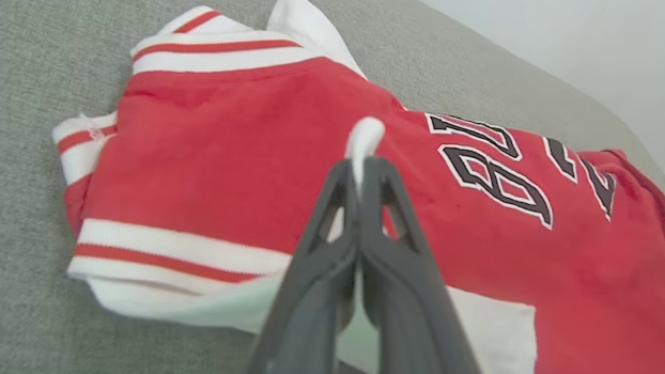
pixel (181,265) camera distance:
0.16 m
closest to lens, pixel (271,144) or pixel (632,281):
Pixel (271,144)
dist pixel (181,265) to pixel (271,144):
0.06 m
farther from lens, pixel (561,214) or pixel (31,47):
Pixel (561,214)
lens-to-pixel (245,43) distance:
0.21 m
